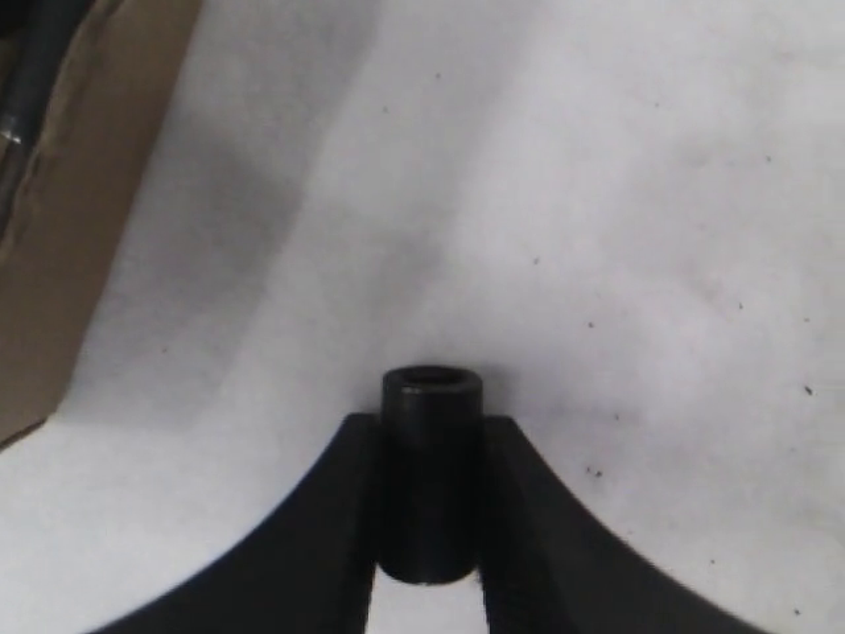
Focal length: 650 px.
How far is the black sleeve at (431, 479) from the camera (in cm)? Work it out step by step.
Physical size ~ 3.6 cm
Edge pixels: (431, 365), (431, 584)
Apparent size = 584 - 365 = 219 px
Distance = focal length * physical size / apparent size = 650 * 3.6 / 219 = 10.7 cm
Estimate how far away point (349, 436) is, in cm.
10.4
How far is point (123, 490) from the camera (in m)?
0.125
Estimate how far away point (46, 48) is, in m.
0.093
